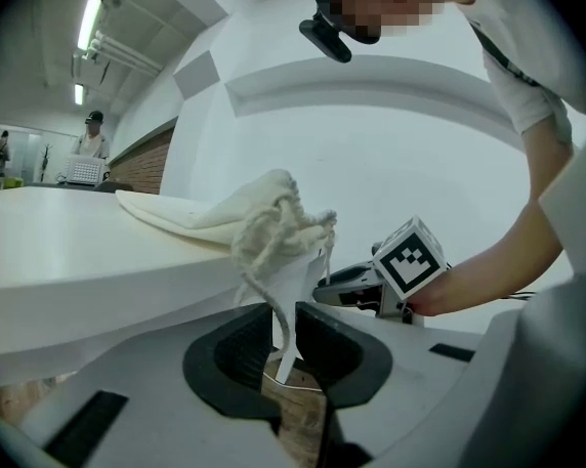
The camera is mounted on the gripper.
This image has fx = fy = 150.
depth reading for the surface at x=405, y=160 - 20.0 inches
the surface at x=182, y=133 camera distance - 27.8 inches
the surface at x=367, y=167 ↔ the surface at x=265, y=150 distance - 19.4 inches
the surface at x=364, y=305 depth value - 8.4 inches
